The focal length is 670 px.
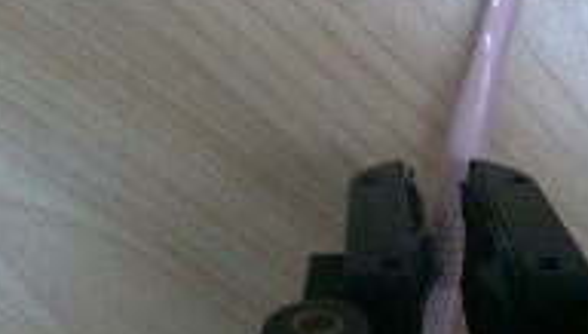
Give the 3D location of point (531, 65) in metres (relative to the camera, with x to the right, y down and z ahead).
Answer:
(0.044, -0.019, 0.119)

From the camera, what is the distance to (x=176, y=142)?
0.133 metres

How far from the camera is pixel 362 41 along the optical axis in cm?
12.4

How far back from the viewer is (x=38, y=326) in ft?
0.468

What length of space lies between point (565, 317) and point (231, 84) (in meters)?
0.079

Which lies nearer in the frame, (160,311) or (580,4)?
(580,4)

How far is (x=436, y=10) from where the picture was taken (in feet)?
0.398

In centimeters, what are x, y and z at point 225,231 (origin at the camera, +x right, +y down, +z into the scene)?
(-1.3, 1.3, 13.4)

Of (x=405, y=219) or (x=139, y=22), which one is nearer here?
(x=405, y=219)

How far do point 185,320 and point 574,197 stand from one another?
8.0cm

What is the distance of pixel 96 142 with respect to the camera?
13.6 centimetres

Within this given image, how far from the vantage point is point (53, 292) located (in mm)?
141

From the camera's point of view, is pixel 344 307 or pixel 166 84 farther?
pixel 166 84

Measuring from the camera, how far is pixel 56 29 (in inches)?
5.28

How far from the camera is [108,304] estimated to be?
5.49 inches

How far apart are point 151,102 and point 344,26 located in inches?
1.57

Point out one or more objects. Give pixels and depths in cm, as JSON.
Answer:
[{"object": "thin pink toothbrush", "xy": [491, 41], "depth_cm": 11.9}]
